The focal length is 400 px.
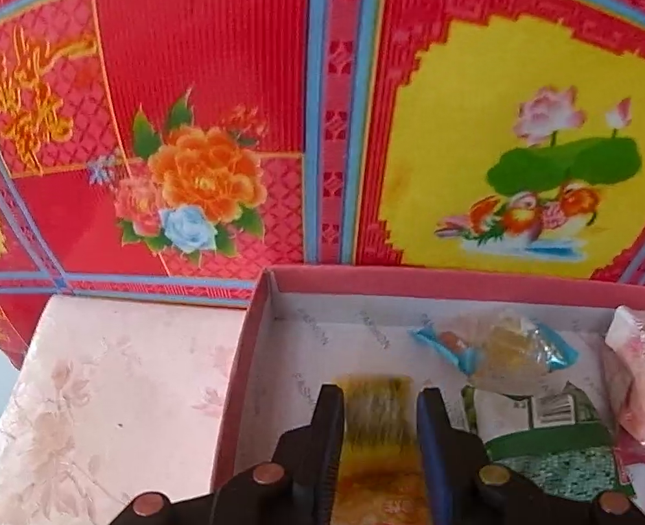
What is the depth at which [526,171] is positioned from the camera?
121 mm

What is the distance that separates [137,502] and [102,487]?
81 millimetres

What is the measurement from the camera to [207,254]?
0.530 ft

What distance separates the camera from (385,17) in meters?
0.092

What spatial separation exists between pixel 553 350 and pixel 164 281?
169 mm

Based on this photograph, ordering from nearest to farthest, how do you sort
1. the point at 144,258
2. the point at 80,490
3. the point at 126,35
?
the point at 126,35 < the point at 80,490 < the point at 144,258

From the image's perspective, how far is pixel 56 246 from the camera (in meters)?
0.161

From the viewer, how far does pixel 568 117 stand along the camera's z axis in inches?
4.07

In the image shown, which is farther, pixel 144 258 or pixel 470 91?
pixel 144 258

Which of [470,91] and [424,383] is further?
[424,383]

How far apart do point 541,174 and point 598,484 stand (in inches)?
4.39

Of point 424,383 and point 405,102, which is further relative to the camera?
point 424,383

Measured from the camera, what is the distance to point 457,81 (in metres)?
0.102

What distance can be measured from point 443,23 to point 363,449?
13.3 cm

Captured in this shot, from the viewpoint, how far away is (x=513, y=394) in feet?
0.392

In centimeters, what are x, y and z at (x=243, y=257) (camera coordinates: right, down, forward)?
(-3.3, -0.2, 16.1)

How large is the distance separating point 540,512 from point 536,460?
0.187 ft

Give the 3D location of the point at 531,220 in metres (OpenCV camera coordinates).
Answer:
(0.079, -0.017, 0.135)

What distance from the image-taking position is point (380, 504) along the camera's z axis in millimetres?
103

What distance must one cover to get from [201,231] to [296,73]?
0.243 feet

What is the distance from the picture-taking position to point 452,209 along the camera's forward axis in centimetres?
13.6

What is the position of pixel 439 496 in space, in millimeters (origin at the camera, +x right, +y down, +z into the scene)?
(24, 50, 72)

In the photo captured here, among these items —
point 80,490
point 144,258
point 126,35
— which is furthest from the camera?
point 144,258
